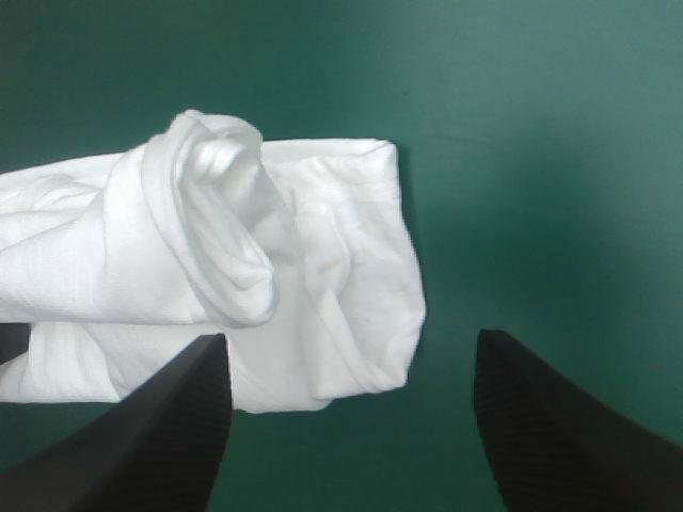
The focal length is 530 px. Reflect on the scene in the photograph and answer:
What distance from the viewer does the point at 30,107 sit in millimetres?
268

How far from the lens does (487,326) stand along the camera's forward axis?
0.645 feet

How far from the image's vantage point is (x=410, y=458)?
21.4 cm

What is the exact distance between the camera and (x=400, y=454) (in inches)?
8.48

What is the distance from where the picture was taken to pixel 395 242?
200 mm

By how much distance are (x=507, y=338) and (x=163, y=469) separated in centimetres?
7.1

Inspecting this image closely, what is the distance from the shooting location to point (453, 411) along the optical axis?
205 mm

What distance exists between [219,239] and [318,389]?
0.254ft

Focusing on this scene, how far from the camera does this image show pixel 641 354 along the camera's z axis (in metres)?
0.179

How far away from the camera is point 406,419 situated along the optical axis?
21.2 centimetres

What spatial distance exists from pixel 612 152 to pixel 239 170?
0.402ft

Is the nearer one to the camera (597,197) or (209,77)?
(597,197)

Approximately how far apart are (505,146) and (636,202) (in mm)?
46

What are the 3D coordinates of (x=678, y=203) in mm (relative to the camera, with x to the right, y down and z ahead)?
(108, -9, 171)

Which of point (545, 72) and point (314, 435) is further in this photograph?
point (314, 435)

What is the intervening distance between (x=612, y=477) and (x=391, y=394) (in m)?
0.153

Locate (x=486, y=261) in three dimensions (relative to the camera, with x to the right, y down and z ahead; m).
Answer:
(0.054, 0.011, 0.194)

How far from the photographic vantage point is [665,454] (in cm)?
7.1

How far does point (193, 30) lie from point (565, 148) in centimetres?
15.9

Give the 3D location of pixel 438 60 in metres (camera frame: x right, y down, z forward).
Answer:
(0.036, -0.063, 0.193)
